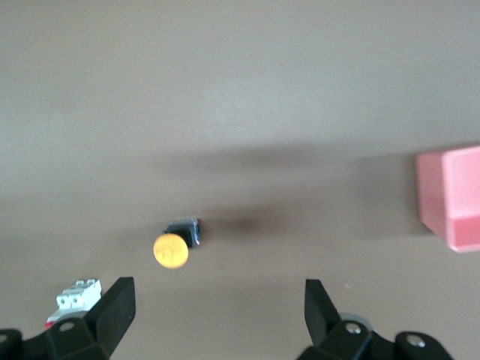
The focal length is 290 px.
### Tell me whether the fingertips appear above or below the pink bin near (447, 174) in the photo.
below

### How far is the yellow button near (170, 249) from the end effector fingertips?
16.6 cm

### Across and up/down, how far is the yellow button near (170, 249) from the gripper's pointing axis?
left: 6.5 cm, then down: 3.2 cm

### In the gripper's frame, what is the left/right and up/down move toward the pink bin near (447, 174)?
right: 22.5 cm, then up: 5.1 cm

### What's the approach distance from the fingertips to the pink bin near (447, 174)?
13.9 cm

